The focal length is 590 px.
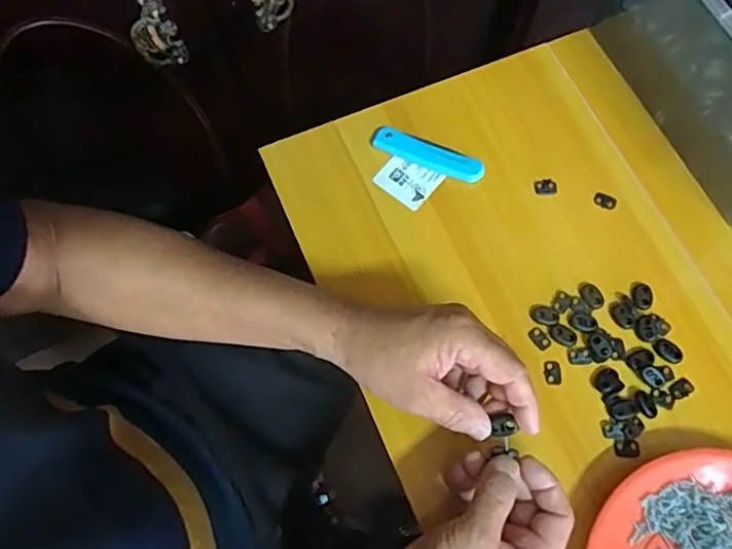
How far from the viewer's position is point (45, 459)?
0.30 m

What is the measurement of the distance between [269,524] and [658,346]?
1.128ft

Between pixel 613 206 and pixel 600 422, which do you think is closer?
pixel 600 422

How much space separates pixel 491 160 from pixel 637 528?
31.3 centimetres

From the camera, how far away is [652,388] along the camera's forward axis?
456mm

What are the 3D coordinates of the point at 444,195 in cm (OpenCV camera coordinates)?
(7.0, -7.0, 52.0)

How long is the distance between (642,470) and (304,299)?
267 mm

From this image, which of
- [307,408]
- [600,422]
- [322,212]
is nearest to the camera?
[600,422]

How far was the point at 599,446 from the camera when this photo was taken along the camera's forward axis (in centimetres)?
44.5

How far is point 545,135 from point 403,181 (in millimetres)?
135

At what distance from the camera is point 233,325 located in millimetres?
396

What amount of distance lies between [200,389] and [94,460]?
180 mm

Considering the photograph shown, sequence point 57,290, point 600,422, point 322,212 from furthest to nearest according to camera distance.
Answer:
point 322,212 > point 600,422 > point 57,290

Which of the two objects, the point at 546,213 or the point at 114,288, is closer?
the point at 114,288

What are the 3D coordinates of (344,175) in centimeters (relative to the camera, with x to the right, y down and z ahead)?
(-1.9, -8.8, 51.8)

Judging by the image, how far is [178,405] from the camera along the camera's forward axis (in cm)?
50.3

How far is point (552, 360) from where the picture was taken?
0.47 metres

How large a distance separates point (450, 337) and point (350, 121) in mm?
257

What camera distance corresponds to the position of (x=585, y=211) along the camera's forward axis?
0.51 metres

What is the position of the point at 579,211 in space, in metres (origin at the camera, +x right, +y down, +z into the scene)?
(0.186, -0.055, 0.511)

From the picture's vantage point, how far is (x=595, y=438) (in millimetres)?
448

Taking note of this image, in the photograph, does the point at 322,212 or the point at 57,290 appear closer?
the point at 57,290

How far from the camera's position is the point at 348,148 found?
20.77 inches
